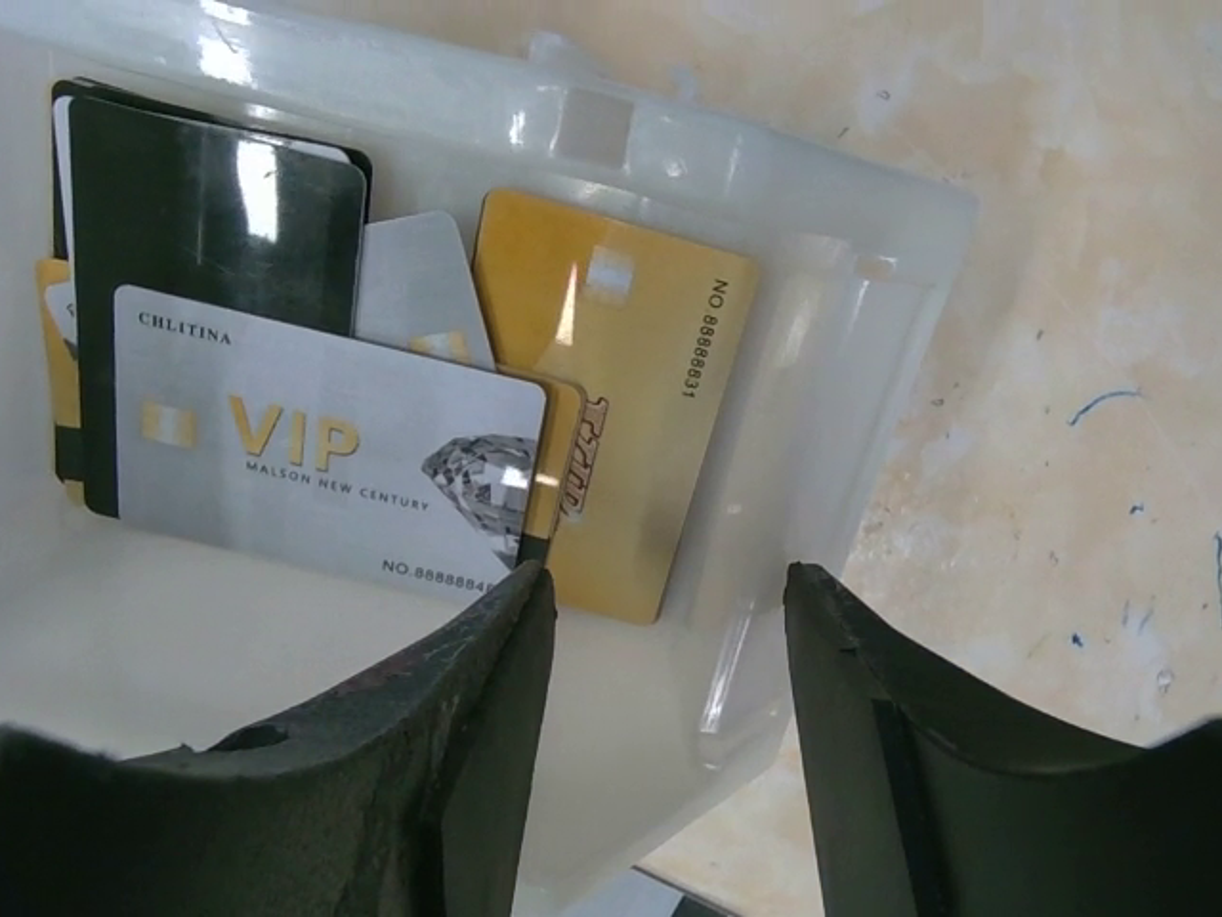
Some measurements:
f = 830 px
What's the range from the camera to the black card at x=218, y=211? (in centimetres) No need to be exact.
15 cm

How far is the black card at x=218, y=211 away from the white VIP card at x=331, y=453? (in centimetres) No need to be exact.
5 cm

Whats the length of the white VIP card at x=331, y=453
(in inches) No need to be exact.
3 in

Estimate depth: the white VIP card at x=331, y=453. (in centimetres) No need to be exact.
17 cm

